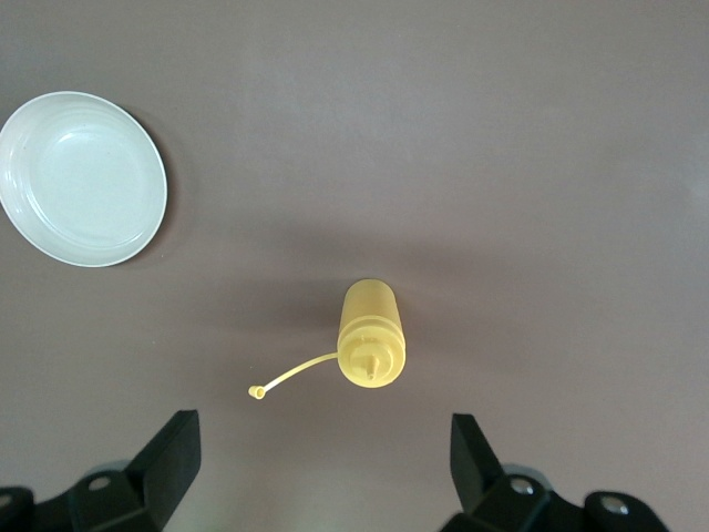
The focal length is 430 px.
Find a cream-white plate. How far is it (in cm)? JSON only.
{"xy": [82, 171], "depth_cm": 50.8}
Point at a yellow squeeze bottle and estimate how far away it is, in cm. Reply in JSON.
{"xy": [370, 355], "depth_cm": 37.7}
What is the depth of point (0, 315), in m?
0.556
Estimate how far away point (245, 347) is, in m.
0.562
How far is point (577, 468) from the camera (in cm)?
59.9
